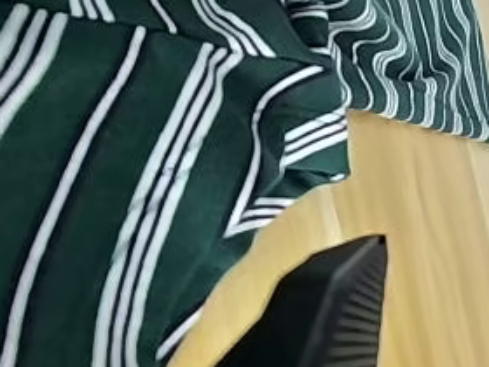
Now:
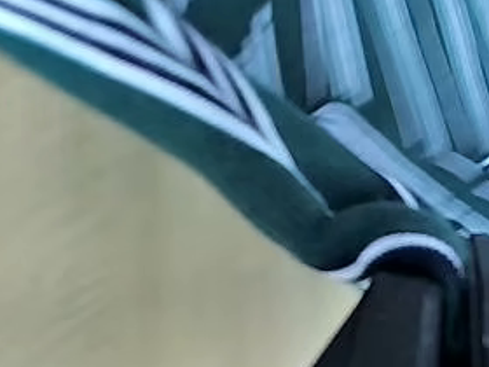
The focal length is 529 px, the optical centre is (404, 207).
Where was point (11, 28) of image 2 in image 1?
out of view
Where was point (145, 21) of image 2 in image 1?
moved
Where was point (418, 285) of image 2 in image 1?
on the gripper
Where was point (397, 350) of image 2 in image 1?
on the gripper
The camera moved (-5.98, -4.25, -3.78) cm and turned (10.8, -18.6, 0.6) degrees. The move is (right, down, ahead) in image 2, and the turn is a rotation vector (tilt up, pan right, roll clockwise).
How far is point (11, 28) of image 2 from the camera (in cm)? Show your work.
Match in image 1: out of view, so can't triangulate
Estimated depth ≈ 9.2 cm
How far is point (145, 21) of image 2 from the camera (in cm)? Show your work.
Match in image 1: it moved, so can't triangulate
Estimated depth ≈ 10.0 cm
